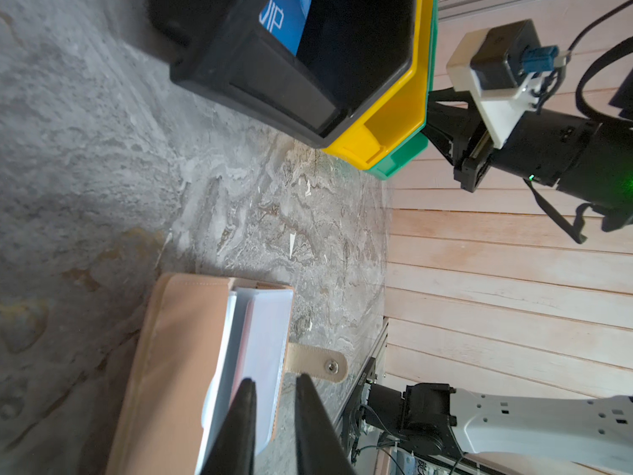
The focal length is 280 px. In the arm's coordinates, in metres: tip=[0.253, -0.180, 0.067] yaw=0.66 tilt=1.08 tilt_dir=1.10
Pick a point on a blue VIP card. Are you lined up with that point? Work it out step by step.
Blue VIP card: pixel (282, 10)
Where the gripper would land if lowered straight down: (183, 360)
Offset right in the image: about 0.061 m
Offset up in the image: about 0.152 m
Image right, in the arm's axes = (cos(yaw), sin(yaw)) = (cos(0.66), sin(0.66)) = (0.790, 0.613)
Image up, in the arm's axes = (-sin(yaw), cos(yaw)) = (-0.613, 0.790)
Move = offset right * image right + offset up * image up = 0.061 * (0.790, 0.613) + 0.152 * (-0.613, 0.790) = (-0.045, 0.157) m
Target = tip + move = (0.253, -0.180) + (-0.045, 0.157) = (0.208, -0.023) m
Length of the move = sqrt((-0.045)^2 + 0.157^2) = 0.163 m
Lined up (within 0.02 m)? 0.163 >= 0.02, so no
